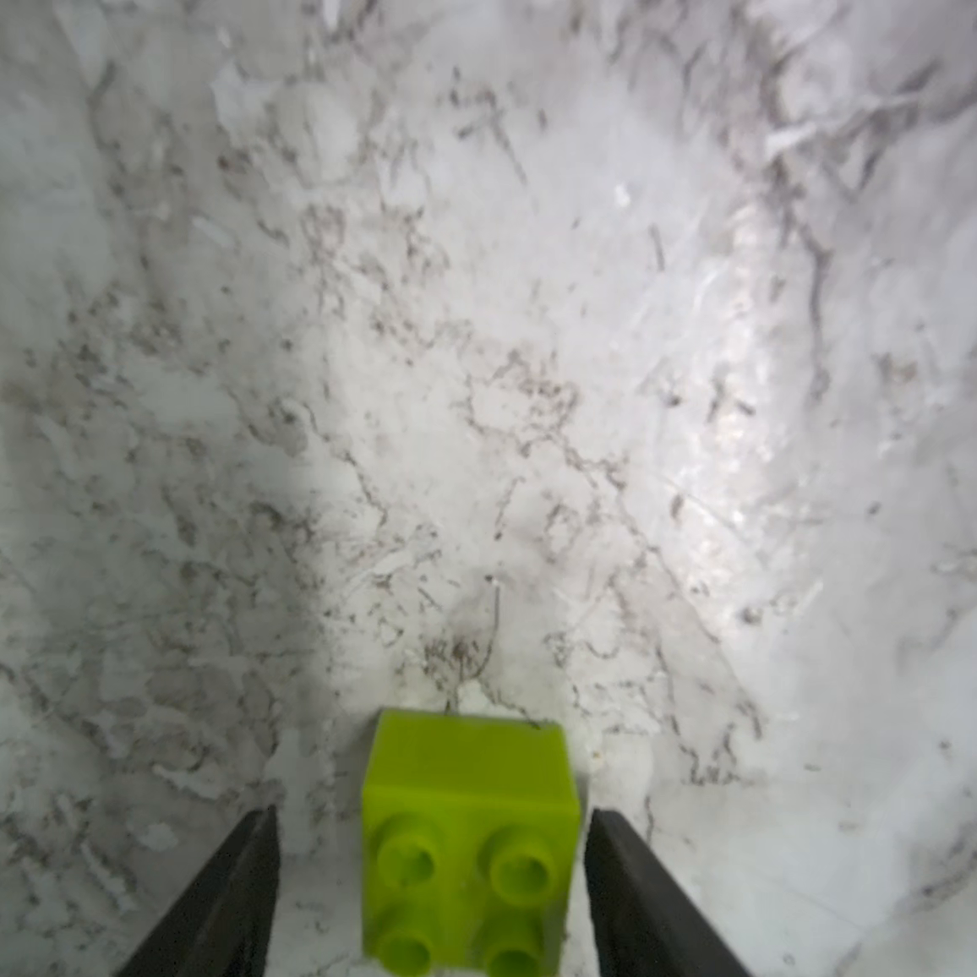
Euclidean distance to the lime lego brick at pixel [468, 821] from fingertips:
1.8 centimeters
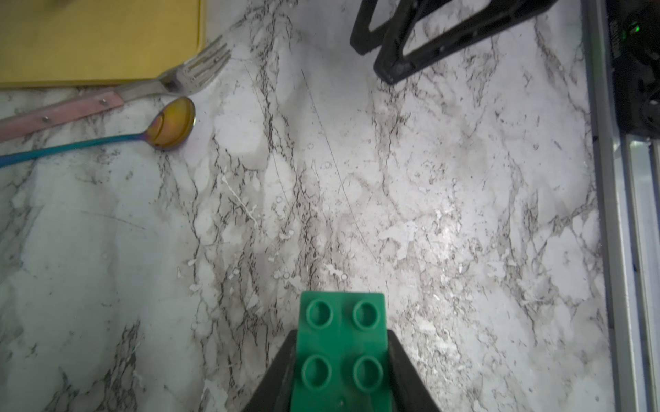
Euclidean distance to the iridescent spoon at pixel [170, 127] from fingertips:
19.1 centimeters
